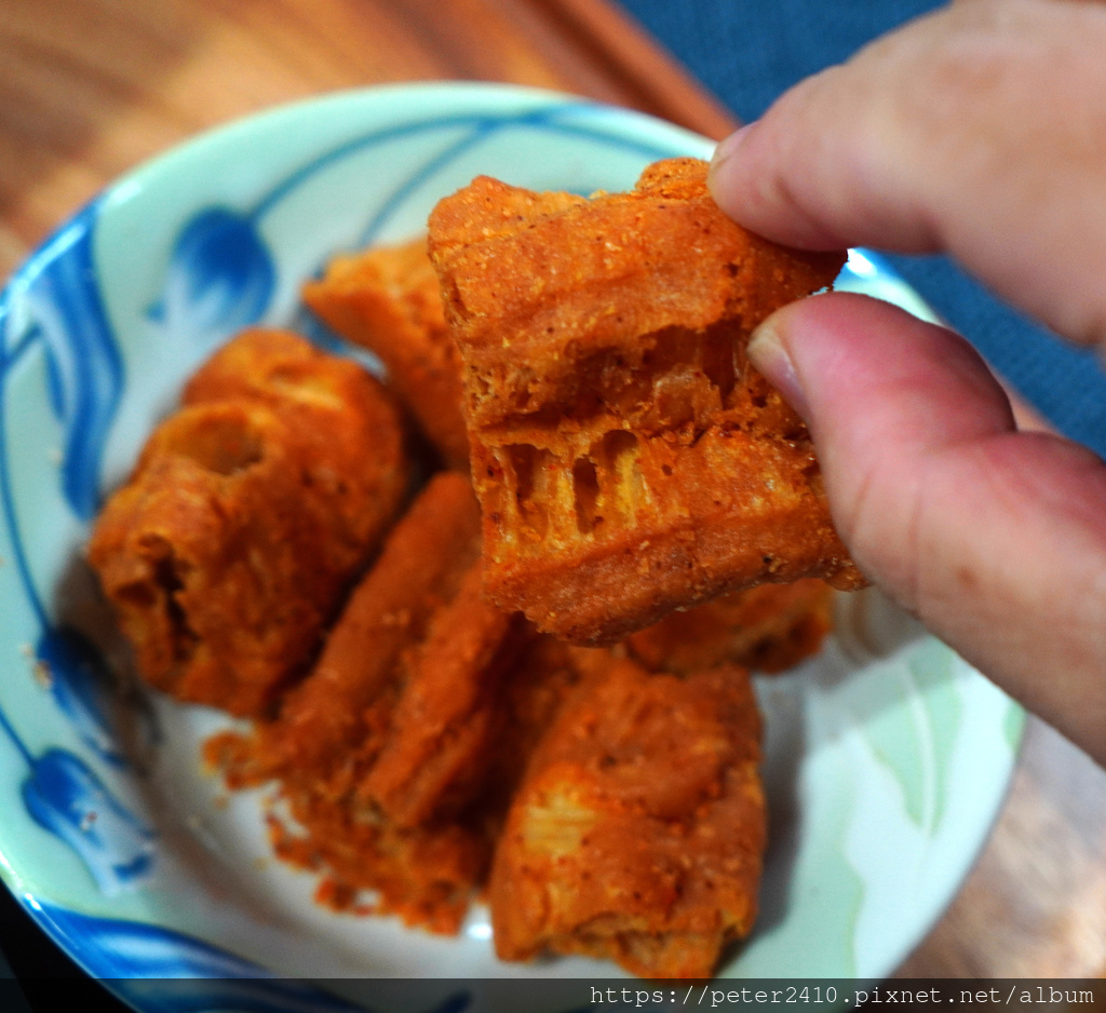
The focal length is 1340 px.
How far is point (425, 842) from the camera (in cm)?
17.8
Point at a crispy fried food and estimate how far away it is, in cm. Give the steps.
Location: (629, 402)
Edge pixels: (565, 196), (691, 604)
Apparent span = √((691 − 565)² + (604 − 196)²) = 427 px
True span ≈ 4.0 cm
Distance from the camera = focal length × true span / apparent span = 1340 × 4.0 / 427 = 12.6 cm
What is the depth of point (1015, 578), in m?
0.110
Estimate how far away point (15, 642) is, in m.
0.169
